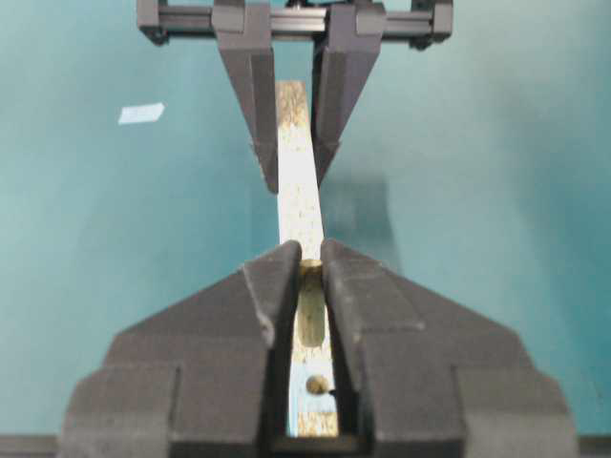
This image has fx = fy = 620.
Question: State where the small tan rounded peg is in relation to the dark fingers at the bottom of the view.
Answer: The small tan peg is between the tips of the two dark fingers at the bottom.

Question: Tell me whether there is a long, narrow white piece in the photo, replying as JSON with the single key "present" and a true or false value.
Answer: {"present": true}

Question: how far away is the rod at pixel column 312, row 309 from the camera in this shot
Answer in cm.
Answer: 15.5 centimeters

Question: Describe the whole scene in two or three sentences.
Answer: Two pairs of dark gripper fingers face each other over a teal surface, one pair at the top of the view and one at the bottom. A long, narrow white piece with tan parts runs between them. A small pale rectangle lies on the surface at the upper left.

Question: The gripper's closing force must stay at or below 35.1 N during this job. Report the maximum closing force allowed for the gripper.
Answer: The maximum closing force allowed is 35.1 N.

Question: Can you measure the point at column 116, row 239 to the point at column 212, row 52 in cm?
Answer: 20.9 centimeters

